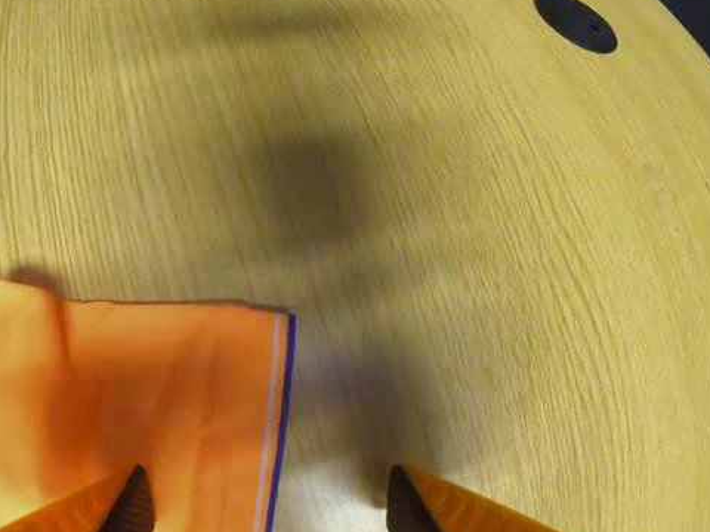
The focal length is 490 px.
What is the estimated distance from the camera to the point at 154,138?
14.9cm

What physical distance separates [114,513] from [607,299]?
18.4 centimetres

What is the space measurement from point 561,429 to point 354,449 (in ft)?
0.248

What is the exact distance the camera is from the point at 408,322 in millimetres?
149

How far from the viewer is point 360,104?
0.166m

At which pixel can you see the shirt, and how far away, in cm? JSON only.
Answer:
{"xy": [5, 421], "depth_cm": 11.6}

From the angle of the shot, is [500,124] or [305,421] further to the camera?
[500,124]

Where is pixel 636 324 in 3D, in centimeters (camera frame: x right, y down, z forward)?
(11.5, 2.4, 16.6)

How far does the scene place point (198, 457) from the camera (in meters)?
0.128

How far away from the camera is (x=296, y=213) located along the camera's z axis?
0.152 metres

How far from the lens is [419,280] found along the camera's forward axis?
0.153 m

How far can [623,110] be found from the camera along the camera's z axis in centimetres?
19.5

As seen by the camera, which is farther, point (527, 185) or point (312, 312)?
point (527, 185)

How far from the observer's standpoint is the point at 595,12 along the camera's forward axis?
215mm

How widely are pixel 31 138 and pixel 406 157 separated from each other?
13.9 cm

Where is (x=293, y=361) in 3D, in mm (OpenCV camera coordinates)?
(-18, 33, 140)

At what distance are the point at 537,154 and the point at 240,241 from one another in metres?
0.121

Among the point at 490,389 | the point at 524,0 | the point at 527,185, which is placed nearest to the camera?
the point at 490,389
